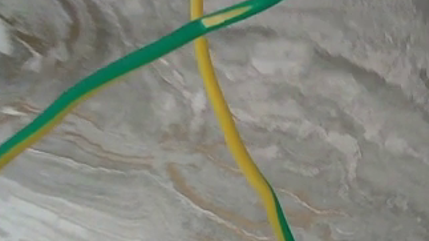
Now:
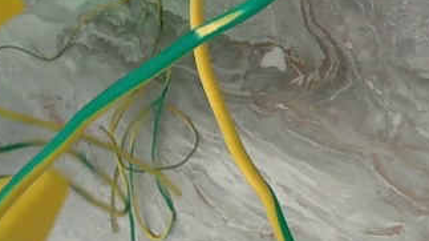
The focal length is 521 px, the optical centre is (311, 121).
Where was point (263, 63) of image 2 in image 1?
out of view
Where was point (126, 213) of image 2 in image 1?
out of view
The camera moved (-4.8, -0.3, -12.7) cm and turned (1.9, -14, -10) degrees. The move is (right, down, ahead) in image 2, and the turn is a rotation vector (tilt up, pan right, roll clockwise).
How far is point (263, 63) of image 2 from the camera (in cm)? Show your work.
In image 1: out of view, so can't triangulate
Depth ≈ 38.6 cm
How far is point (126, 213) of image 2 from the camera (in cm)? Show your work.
In image 1: out of view, so can't triangulate
Depth ≈ 39.6 cm
